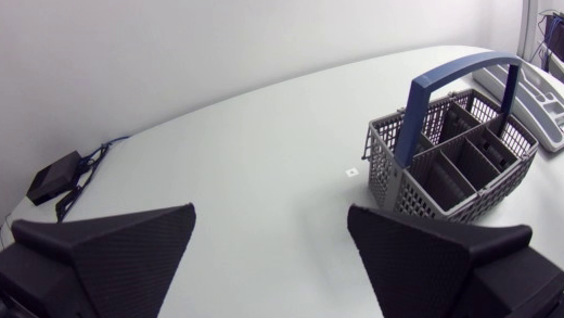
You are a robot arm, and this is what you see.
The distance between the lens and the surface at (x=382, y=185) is 30.2 centimetres.
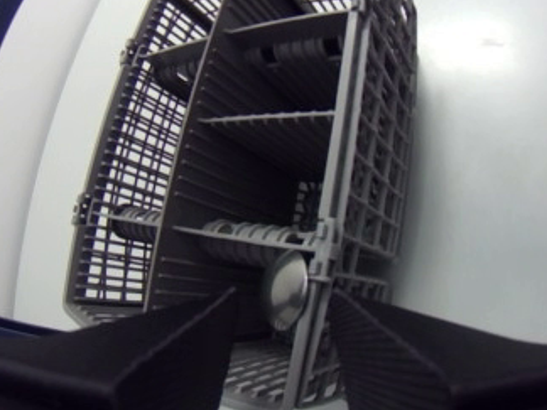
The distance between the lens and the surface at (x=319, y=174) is 22.0 centimetres.
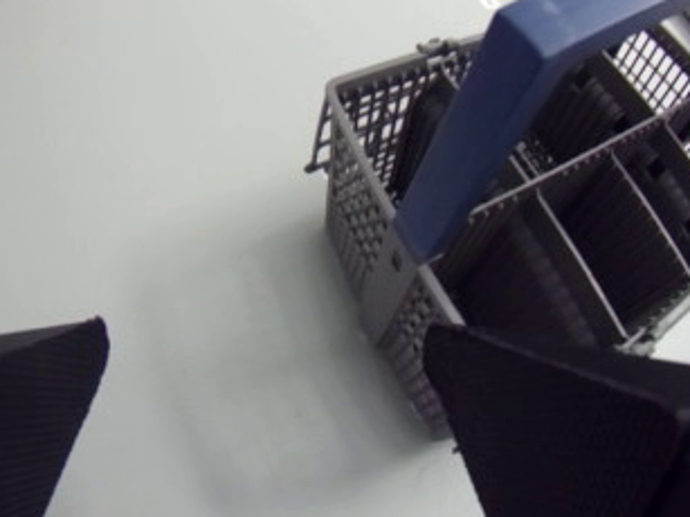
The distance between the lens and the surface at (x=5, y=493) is 6.0 centimetres.
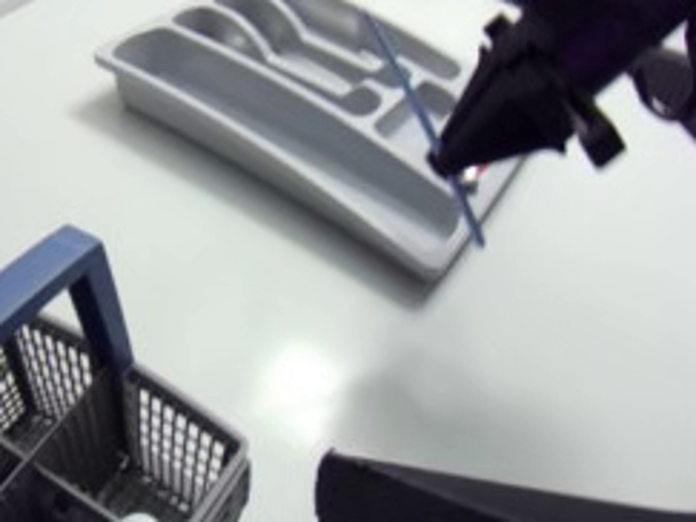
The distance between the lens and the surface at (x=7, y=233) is 45.3 centimetres.
